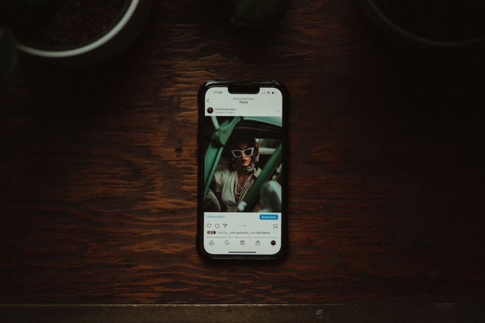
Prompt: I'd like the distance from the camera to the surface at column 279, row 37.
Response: 52.1 centimetres.

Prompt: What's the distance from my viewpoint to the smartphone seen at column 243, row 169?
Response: 52.6 centimetres.

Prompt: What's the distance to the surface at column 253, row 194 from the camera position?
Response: 52.9 centimetres.

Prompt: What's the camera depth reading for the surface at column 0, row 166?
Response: 52.1 centimetres.

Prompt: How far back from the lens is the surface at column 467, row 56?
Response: 52.1 centimetres.

